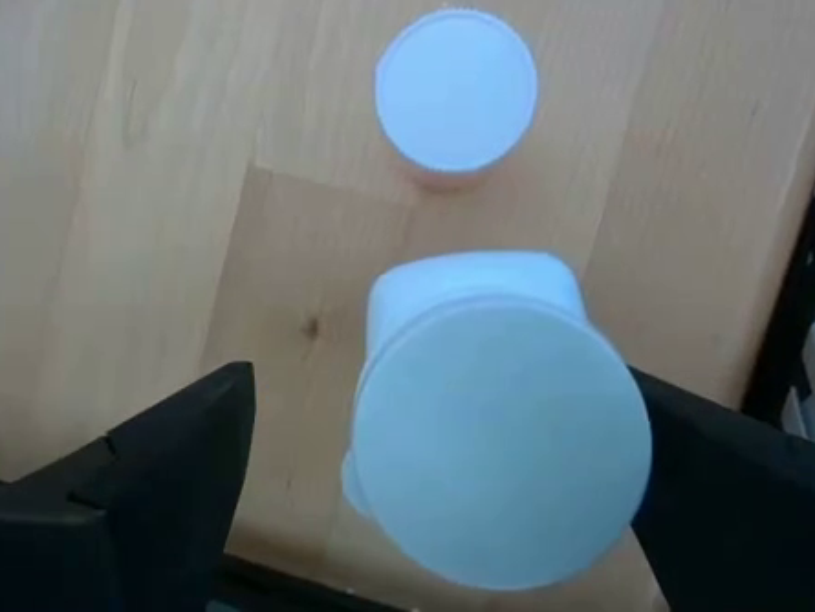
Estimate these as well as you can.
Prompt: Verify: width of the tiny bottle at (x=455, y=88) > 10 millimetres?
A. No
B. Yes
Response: B

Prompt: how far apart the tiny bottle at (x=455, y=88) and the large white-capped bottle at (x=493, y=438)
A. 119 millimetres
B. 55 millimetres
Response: B

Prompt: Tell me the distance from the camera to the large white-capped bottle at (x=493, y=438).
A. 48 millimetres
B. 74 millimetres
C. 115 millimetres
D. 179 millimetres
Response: B

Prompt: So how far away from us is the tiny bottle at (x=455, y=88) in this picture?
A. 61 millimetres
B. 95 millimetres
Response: B

